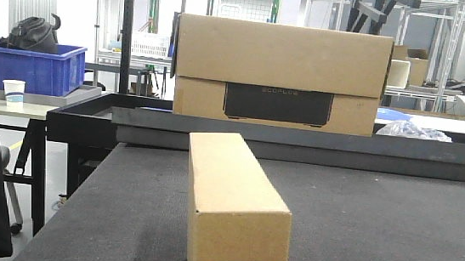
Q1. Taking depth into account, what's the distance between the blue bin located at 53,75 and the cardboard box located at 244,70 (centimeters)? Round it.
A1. ~91 cm

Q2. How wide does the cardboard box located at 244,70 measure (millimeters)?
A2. ~216 mm

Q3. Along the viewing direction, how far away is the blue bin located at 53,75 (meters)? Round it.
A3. ~1.56 m

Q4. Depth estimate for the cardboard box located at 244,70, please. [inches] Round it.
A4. ~36 in

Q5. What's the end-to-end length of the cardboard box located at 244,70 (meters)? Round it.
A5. ~0.47 m

